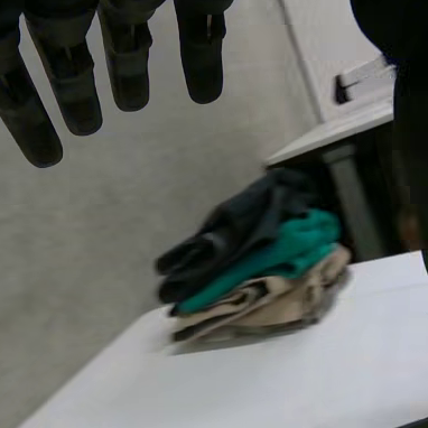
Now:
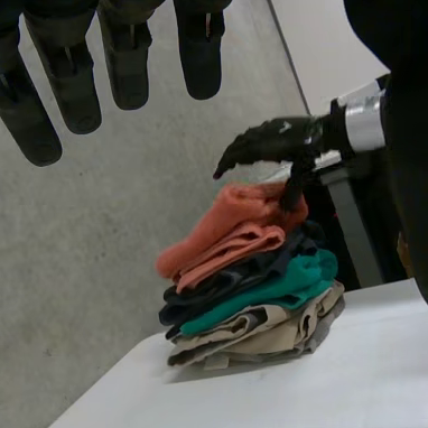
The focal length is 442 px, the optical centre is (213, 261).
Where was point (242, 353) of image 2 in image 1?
[247, 326]
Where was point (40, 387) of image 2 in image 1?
[41, 358]
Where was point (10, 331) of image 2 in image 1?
[10, 301]
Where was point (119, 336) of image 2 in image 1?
[120, 310]
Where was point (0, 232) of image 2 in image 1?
out of view
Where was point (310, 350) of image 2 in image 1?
[317, 320]
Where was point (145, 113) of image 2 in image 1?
hidden
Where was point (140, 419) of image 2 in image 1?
[143, 390]
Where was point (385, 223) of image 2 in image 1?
[388, 202]
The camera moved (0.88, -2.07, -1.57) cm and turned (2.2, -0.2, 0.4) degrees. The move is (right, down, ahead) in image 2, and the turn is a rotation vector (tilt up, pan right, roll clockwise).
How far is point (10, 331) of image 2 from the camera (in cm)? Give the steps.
In image 1: (10, 301)
Lens distortion: small
With the camera's turn undone = (10, 301) rotated by (-2.2, 0.2, -0.4) degrees = (11, 320)
Shift in y = 320 − 331 = -11 px
Pixels from centre = 320 − 261 = 59 px
Depth = (focal length × move down − pixels from centre × move ahead) / shift = (442 × (-2.07) − 59 × (-1.57)) / (-11) = (-914.94 − (-92.63)) / (-11) = -822.31 / (-11) = 74.8 cm
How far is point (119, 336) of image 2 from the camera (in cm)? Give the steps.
In image 1: (120, 310)
Lens distortion: small
With the camera's turn undone = (120, 310) rotated by (-2.2, 0.2, -0.4) degrees = (122, 328)
Shift in y = 328 − 336 = -8 px, too small to triangulate
Depth by eye ≈ 93.8 cm
